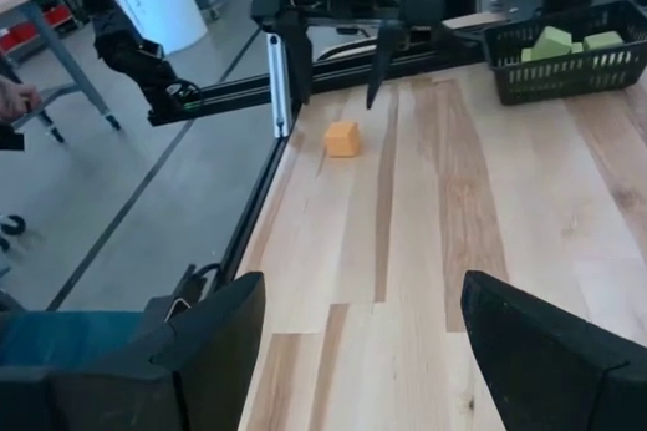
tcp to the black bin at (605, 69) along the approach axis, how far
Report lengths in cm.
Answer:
About 32.7 cm along the axis.
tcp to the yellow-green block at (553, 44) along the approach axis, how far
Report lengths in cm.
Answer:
About 37.1 cm along the axis.
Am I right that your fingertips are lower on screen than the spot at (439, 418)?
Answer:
No.
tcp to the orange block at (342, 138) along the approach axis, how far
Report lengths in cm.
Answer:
About 35.1 cm along the axis.
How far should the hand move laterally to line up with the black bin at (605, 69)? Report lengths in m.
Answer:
Something like 0.263 m right.
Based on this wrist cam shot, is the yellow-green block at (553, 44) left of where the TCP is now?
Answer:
No
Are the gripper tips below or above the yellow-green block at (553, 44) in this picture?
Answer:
In the picture, the gripper tips are below the yellow-green block at (553, 44).
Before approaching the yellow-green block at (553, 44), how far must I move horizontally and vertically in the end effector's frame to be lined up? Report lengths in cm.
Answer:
The gripper should go 22.9 cm right and 8.3 cm up.
